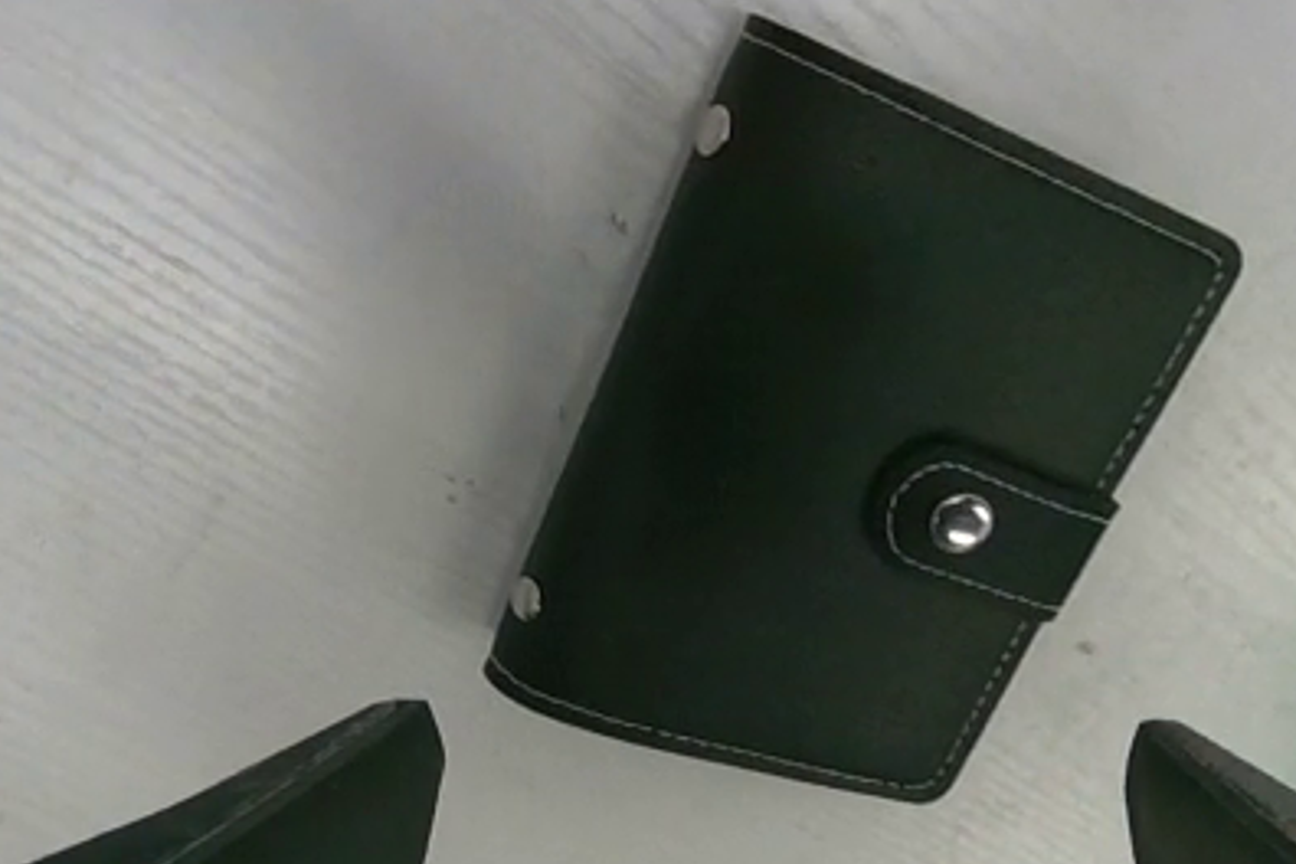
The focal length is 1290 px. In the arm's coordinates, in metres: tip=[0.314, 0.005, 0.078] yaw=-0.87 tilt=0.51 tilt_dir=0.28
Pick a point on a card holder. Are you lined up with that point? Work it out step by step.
Card holder: pixel (911, 335)
Going straight down, the gripper lands at: (720, 582)
Error right in the picture ≈ 0.027 m
Error up in the picture ≈ 0.036 m
Picture right, in the arm's axes = (cos(yaw), sin(yaw)) = (cos(-0.87), sin(-0.87)) = (0.645, -0.764)
Picture up, in the arm's axes = (-sin(yaw), cos(yaw)) = (0.764, 0.645)
Move = error right × picture right + error up × picture up = 0.027 × (0.645, -0.764) + 0.036 × (0.764, 0.645) = (0.045, 0.003) m
Target = tip + move = (0.314, 0.005) + (0.045, 0.003) = (0.359, 0.008) m
Length of the move = √(0.045² + 0.003²) = 0.045 m
Lined up (within 0.02 m)? 0.045 ≥ 0.02, so no
